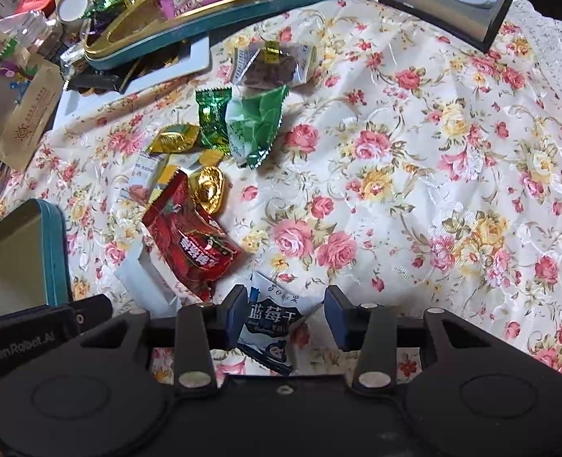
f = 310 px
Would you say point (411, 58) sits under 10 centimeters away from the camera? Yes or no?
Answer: No.
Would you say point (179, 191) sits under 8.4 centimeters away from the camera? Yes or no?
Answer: No.
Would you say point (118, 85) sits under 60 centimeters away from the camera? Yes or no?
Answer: Yes.
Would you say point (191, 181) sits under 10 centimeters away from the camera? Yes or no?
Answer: No.
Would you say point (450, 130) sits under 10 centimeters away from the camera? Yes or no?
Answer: No.
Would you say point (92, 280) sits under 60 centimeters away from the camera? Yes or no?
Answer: Yes.
